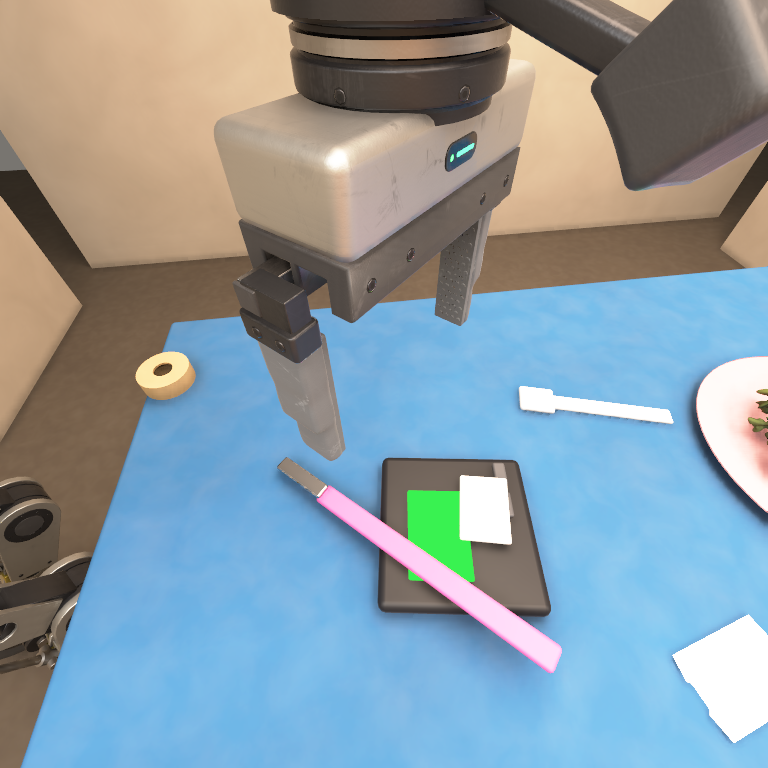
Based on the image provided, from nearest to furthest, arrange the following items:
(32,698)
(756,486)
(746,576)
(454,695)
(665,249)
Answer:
1. (454,695)
2. (746,576)
3. (756,486)
4. (32,698)
5. (665,249)

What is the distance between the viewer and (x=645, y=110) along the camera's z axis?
6.8cm

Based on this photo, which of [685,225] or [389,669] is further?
[685,225]

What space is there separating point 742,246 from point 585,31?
2.776m

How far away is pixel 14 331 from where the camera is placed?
147.7 cm

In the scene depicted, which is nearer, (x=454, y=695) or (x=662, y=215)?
(x=454, y=695)

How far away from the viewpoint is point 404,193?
10.7cm

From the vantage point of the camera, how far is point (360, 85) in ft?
0.314

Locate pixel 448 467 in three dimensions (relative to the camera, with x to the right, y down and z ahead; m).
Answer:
(0.074, 0.096, 0.441)

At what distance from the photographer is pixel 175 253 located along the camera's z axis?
209.5 centimetres

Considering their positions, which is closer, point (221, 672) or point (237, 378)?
point (221, 672)

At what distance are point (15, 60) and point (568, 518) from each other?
233.8 cm

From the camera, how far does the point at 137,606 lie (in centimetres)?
36.8

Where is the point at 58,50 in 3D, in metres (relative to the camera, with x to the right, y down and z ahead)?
(-1.224, -1.254, 1.449)

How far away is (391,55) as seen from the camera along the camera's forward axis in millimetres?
91

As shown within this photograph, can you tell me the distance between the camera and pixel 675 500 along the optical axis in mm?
431

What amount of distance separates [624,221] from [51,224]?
3548 millimetres

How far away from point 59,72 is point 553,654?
2.318 m

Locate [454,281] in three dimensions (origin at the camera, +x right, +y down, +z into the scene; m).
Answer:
(0.041, -0.060, 0.225)

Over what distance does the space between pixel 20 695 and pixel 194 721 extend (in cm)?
102.5

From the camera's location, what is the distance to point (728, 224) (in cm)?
233.4

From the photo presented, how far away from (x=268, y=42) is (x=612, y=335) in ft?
5.754

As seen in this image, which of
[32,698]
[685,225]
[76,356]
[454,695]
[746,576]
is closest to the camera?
[454,695]
